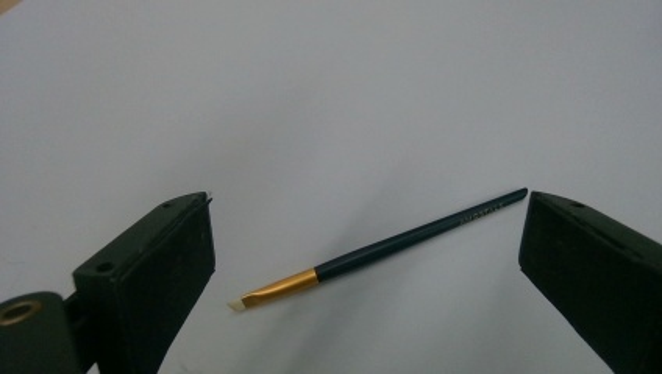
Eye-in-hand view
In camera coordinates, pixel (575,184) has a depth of seventeen centimetres.
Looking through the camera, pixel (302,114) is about twenty centimetres away.
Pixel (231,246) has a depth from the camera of seventeen centimetres.
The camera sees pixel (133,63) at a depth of twenty-three centimetres.
